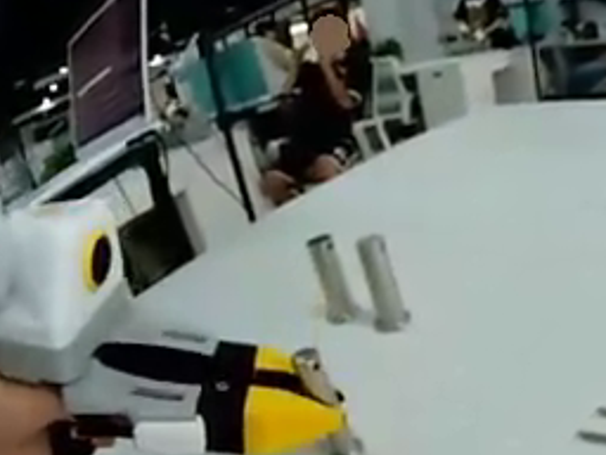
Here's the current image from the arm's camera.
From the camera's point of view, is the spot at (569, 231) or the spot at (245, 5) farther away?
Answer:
the spot at (245, 5)
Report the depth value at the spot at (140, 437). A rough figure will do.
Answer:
0.2 m
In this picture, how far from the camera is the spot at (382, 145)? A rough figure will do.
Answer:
2.7 m
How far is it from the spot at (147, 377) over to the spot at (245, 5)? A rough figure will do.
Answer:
1.9 m
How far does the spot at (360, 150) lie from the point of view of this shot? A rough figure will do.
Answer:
2.5 m
